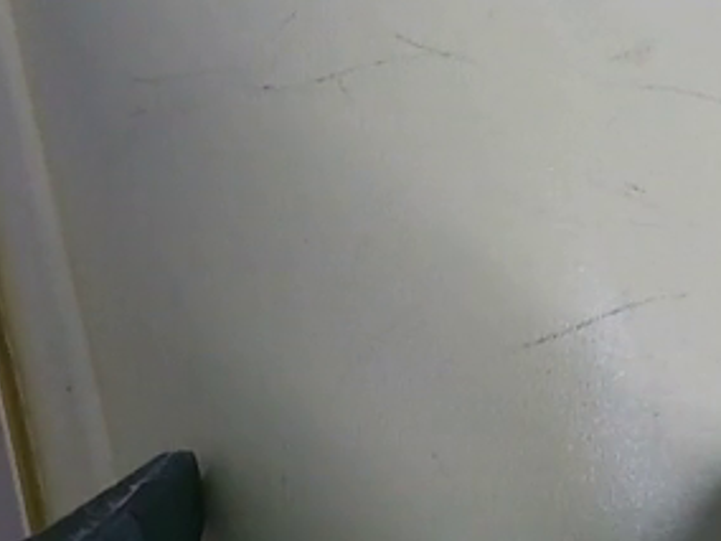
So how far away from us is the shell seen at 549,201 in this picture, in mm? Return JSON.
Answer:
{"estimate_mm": 146}
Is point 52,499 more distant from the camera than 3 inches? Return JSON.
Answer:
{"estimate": true}
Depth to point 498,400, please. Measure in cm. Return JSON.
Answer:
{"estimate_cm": 13.3}
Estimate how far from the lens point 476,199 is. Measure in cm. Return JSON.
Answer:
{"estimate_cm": 14.4}
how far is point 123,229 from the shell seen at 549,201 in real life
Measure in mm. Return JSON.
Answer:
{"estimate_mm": 67}
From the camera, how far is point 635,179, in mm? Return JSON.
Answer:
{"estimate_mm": 155}
